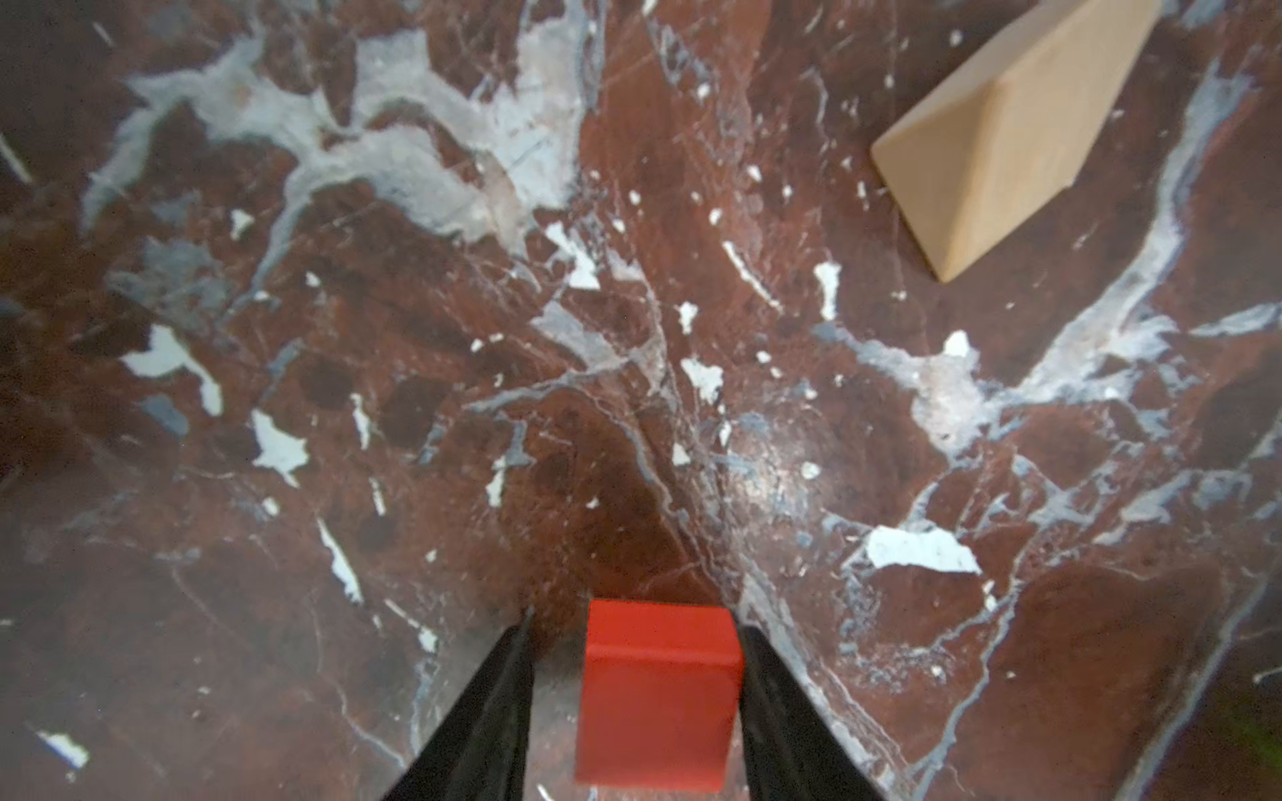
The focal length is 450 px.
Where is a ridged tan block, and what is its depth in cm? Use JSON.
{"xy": [990, 145], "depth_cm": 6.2}
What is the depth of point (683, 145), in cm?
7.9
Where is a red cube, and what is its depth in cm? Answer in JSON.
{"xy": [665, 657], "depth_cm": 8.3}
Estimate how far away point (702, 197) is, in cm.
8.1
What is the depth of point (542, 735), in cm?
10.3
